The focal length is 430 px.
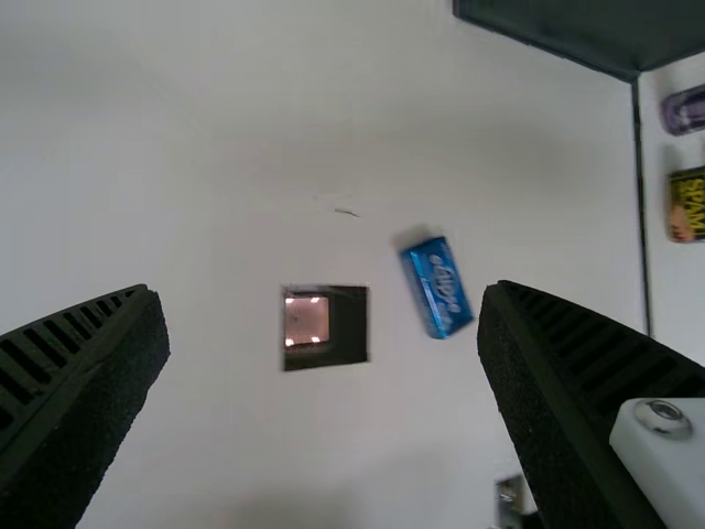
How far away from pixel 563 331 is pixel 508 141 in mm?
367

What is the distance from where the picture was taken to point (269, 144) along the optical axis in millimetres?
303

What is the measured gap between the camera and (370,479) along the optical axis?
0.33m

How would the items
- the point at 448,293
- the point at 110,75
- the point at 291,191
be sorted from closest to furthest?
the point at 110,75, the point at 291,191, the point at 448,293

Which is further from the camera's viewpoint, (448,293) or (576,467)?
(448,293)

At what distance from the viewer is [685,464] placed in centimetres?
5.6

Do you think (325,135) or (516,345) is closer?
(516,345)

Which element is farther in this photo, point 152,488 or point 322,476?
point 322,476

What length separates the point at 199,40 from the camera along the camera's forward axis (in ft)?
0.93

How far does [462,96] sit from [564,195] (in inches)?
6.33

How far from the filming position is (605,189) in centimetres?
48.6

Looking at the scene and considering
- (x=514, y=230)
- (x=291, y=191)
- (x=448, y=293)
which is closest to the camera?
(x=291, y=191)

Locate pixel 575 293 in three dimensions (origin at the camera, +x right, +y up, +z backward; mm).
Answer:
(238, -38, -456)

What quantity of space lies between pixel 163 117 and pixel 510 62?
0.33m

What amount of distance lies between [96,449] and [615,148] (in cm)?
57.5

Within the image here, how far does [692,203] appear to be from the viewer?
1.655 feet

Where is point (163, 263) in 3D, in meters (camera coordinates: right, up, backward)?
(-0.118, -0.004, -0.267)

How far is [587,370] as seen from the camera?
0.08 metres

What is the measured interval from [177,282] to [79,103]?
11.9cm

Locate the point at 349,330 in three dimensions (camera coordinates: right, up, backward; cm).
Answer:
(-0.2, -5.5, -32.7)

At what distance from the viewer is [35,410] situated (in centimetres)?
7.1

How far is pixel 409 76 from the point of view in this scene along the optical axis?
36.4 cm

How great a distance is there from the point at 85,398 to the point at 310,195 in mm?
251
